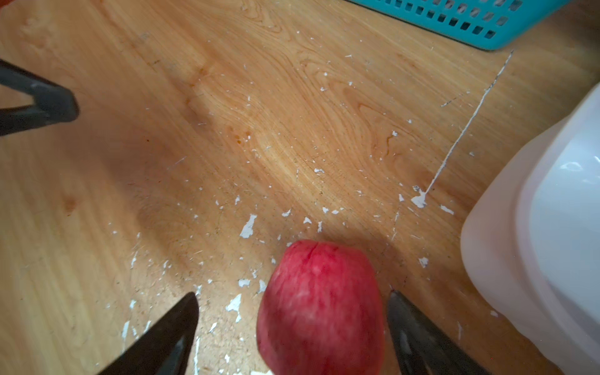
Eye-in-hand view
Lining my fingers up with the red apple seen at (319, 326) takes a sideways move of 11 millimeters right.
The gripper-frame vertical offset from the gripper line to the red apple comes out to 7 millimeters down.
